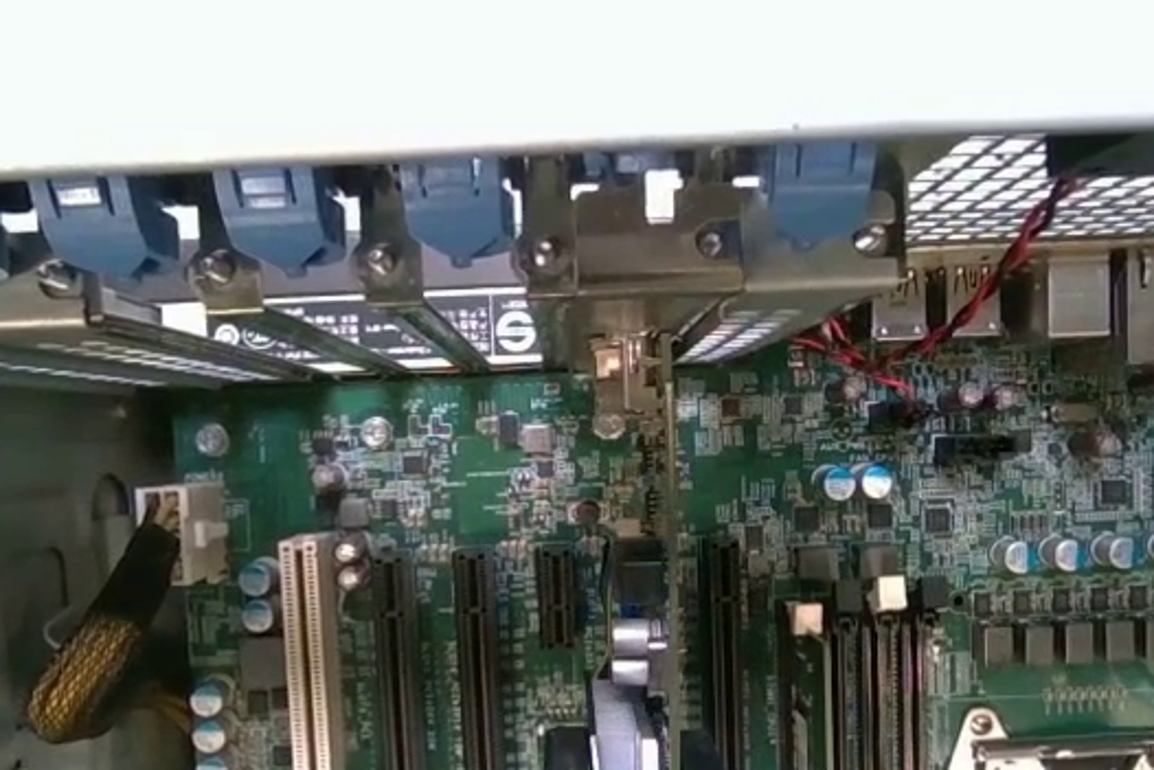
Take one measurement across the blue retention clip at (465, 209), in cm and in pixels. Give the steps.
Real size: about 1.2 cm
Edges: (408, 218), (510, 203)
Size in the image = sqrt((510 - 408)^2 + (218 - 203)^2) = 103 px
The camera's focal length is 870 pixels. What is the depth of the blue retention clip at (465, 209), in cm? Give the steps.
Distance from the camera = focal length * real size / size in the image = 870 * 1.2 / 103 = 10.1 cm
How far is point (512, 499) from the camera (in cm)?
21.9
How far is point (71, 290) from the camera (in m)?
0.107
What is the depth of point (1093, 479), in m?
0.219
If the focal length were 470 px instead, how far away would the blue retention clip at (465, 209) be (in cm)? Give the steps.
Distance from the camera = focal length * real size / size in the image = 470 * 1.2 / 103 = 5.5 cm
